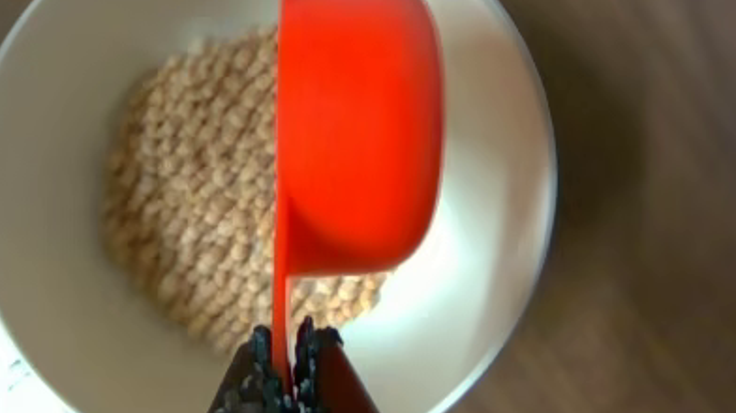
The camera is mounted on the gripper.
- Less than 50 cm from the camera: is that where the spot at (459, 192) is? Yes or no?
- Yes
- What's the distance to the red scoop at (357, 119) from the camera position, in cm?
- Roughly 9.6 cm
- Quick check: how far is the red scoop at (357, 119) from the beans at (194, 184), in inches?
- Roughly 5.5 in
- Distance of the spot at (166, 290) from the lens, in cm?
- Roughly 21.9 cm
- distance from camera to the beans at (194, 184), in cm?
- Roughly 22.1 cm
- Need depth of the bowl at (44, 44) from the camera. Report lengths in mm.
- Roughly 176 mm
